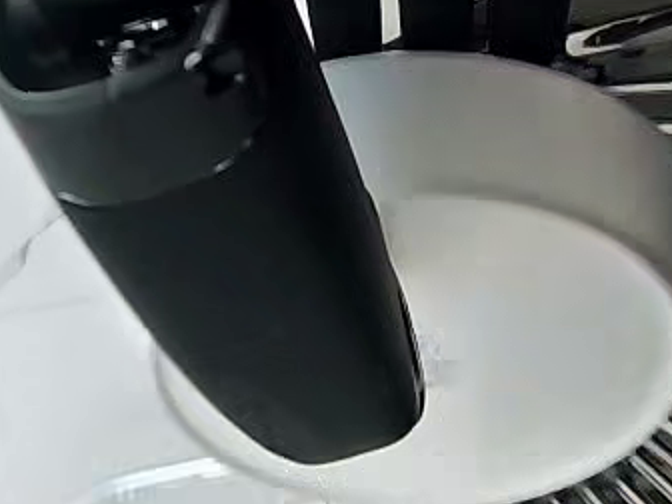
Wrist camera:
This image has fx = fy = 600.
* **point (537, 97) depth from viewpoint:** 13 centimeters
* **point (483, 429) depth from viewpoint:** 19 centimeters
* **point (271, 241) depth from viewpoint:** 6 centimeters
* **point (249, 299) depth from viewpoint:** 7 centimeters
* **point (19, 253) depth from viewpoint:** 47 centimeters
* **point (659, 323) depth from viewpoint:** 15 centimeters
